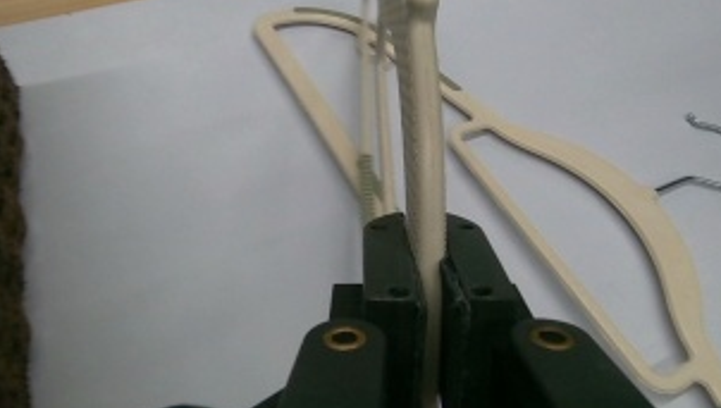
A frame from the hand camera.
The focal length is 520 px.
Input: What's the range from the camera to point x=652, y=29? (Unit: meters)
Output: It's about 0.343 meters away.
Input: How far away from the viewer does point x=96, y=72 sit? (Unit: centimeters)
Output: Maybe 29.4 centimeters.
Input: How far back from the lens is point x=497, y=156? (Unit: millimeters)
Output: Roughly 267 millimeters from the viewpoint.
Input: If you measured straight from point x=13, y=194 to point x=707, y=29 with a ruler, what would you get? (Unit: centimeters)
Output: It comes to 41.5 centimeters.
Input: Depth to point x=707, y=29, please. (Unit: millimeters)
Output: Somewhere near 346 millimeters.
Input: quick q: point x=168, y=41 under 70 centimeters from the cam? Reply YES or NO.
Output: YES
